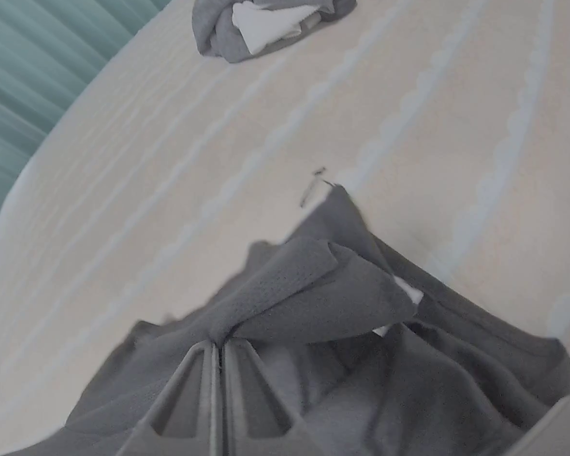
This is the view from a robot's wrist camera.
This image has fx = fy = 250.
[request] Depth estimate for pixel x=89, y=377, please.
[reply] ~17.7cm
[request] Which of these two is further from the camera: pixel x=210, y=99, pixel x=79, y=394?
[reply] Pixel x=210, y=99
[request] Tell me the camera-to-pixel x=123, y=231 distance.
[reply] ~24.0cm
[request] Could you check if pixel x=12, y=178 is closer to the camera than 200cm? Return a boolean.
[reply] True
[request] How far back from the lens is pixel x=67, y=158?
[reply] ~44.0cm
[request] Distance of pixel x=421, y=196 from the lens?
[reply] ~15.2cm
